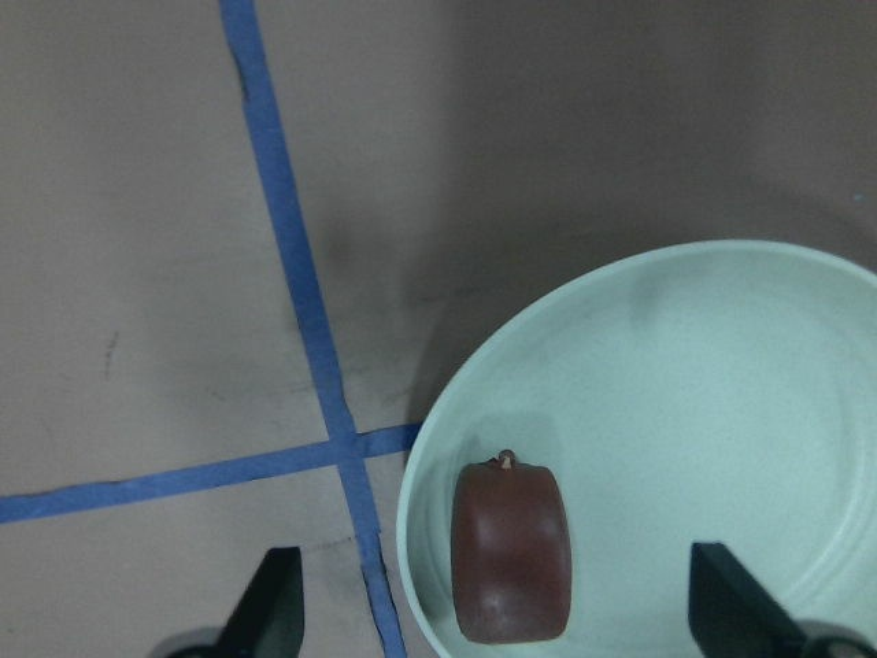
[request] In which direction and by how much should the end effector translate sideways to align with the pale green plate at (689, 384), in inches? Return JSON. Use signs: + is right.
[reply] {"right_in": 2.9}
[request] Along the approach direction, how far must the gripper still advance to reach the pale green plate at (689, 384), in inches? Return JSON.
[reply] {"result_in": 2.6}
